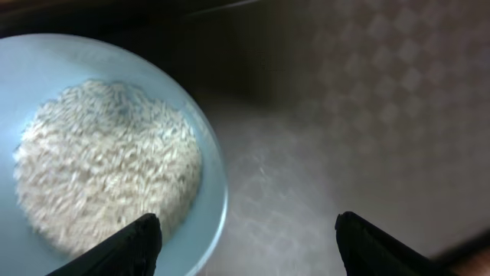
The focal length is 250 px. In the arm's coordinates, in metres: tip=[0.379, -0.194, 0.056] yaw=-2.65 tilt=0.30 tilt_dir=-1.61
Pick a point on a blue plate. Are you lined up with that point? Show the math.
Blue plate: pixel (48, 61)
Where the gripper would land: (230, 174)
Gap right in the picture ≈ -0.074 m
Gap up in the picture ≈ 0.061 m
Picture right, in the arm's axes = (cos(yaw), sin(yaw)) = (cos(-2.65), sin(-2.65)) = (-0.882, -0.472)
Picture up, in the arm's axes = (-sin(yaw), cos(yaw)) = (0.472, -0.882)
Move = gap right × picture right + gap up × picture up = -0.074 × (-0.882, -0.472) + 0.061 × (0.472, -0.882) = (0.094, -0.019) m
Goal = tip + move = (0.379, -0.194) + (0.094, -0.019) = (0.473, -0.213) m
Distance to move = √(0.094² + (-0.019)²) = 0.096 m
Lined up (within 0.02 m)? 0.096 ≥ 0.02, so no
